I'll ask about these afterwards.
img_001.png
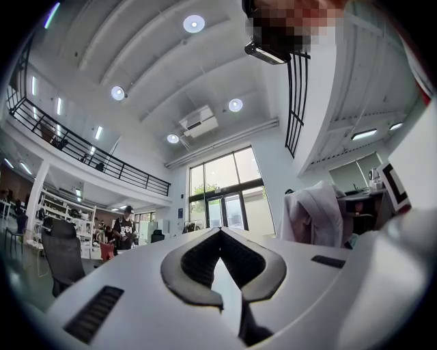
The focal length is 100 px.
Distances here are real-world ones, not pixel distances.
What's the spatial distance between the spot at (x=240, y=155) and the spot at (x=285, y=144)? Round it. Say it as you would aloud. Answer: one hundred ninety-three centimetres
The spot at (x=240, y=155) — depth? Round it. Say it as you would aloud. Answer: four hundred forty-nine centimetres
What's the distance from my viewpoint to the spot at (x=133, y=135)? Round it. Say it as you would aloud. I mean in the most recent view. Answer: three hundred eighty-three centimetres
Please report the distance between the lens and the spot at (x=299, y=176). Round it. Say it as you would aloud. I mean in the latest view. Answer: two hundred ninety-two centimetres
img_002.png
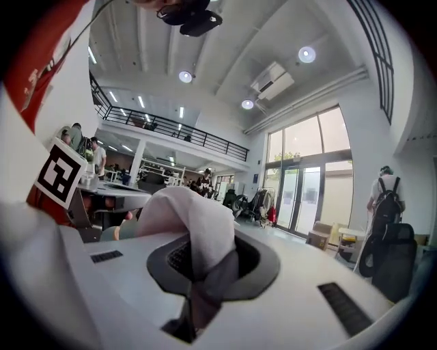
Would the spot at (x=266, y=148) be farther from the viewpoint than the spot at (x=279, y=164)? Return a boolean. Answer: true
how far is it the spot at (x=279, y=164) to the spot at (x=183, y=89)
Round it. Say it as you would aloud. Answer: six hundred nine centimetres
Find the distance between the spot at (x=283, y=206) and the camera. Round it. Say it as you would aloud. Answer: three hundred thirty-eight centimetres
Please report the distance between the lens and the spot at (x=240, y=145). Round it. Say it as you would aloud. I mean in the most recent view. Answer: five hundred thirty-seven centimetres
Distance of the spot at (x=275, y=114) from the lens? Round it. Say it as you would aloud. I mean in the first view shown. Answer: three hundred thirty-five centimetres
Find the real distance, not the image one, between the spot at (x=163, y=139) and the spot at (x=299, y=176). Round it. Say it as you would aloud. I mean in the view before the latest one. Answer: six hundred fifty-three centimetres
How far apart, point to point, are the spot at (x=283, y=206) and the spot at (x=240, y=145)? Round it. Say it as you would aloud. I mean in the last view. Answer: three hundred sixty-one centimetres
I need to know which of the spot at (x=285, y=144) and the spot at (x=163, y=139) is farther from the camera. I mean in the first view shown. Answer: the spot at (x=163, y=139)
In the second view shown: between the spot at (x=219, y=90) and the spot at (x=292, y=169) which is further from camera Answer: the spot at (x=219, y=90)
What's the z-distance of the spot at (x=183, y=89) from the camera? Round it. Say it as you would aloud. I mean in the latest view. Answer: four hundred forty-seven centimetres
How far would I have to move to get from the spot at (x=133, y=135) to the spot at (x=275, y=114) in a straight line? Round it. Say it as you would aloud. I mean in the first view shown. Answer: six hundred twenty-four centimetres
